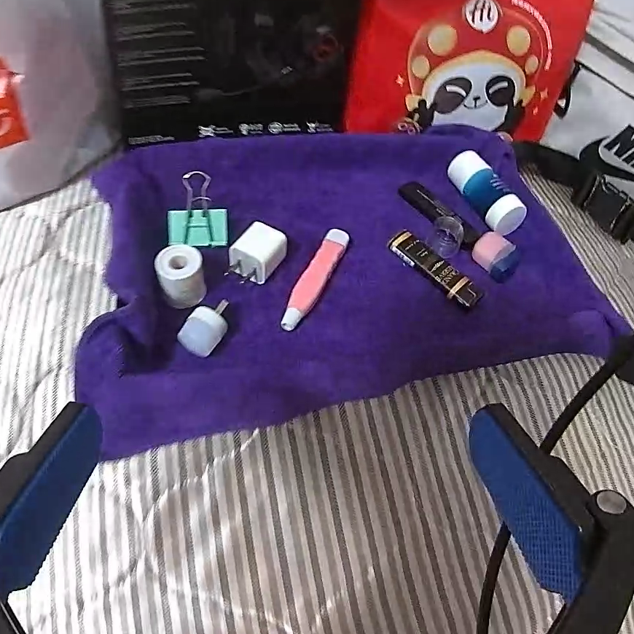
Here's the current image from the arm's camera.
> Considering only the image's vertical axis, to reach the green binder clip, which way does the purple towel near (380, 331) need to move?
up
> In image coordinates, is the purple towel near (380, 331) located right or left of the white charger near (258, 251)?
right
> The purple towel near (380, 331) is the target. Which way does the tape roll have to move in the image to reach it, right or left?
right
